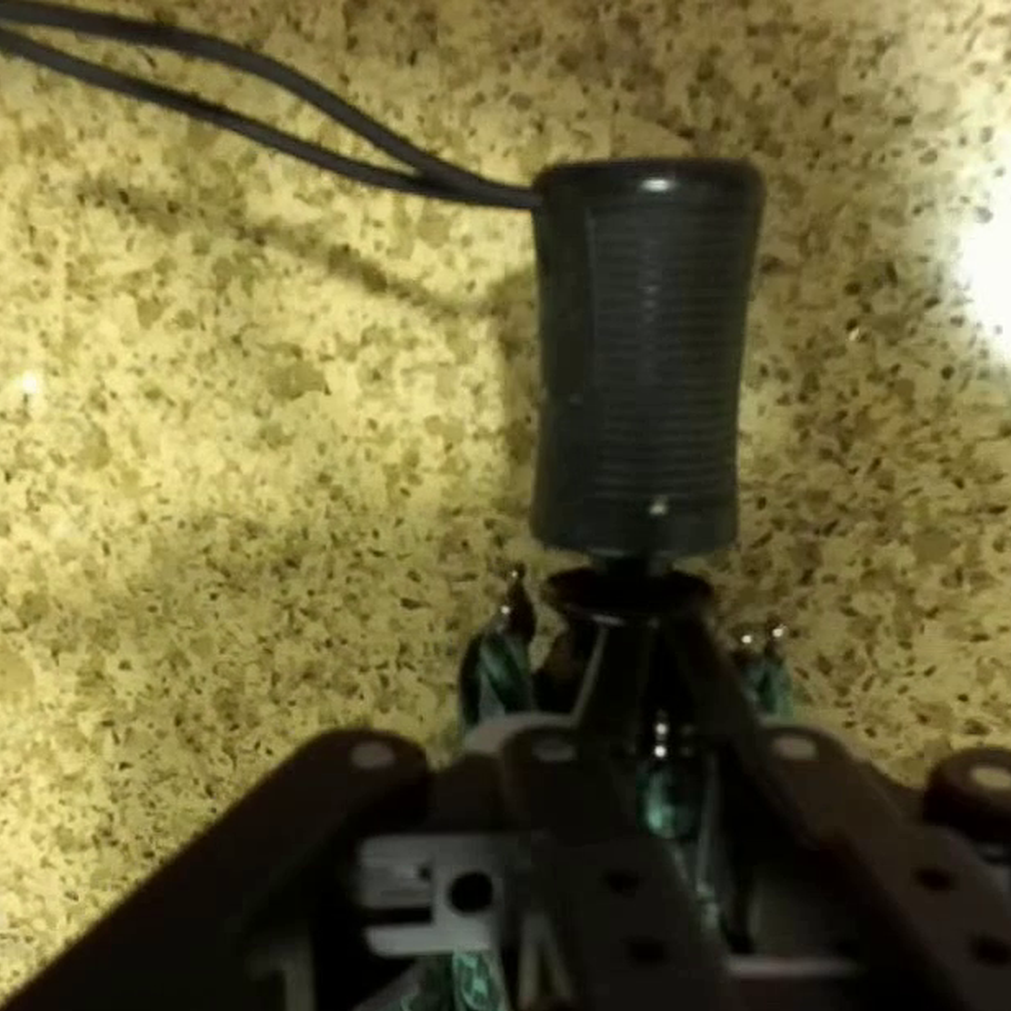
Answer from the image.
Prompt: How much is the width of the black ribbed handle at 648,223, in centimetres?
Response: ~2.7 centimetres.

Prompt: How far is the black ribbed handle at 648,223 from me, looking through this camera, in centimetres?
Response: ~15.3 centimetres.

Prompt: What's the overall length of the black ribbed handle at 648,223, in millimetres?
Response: ~52 millimetres.

